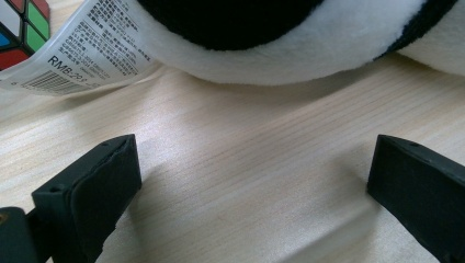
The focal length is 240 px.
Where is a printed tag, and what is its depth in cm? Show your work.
Position in the image: (94, 56)
Endpoints: (70, 19), (81, 89)
Apparent size = sqrt((81 - 70)**2 + (89 - 19)**2) = 71 px
True size ~ 2.9 cm
Distance = focal length * true size / apparent size = 240 * 2.9 / 71 = 9.8 cm
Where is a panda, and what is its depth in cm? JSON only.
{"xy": [260, 42], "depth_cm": 6.0}
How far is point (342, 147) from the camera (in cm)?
10.4
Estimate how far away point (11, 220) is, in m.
0.05
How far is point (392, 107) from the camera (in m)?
0.11
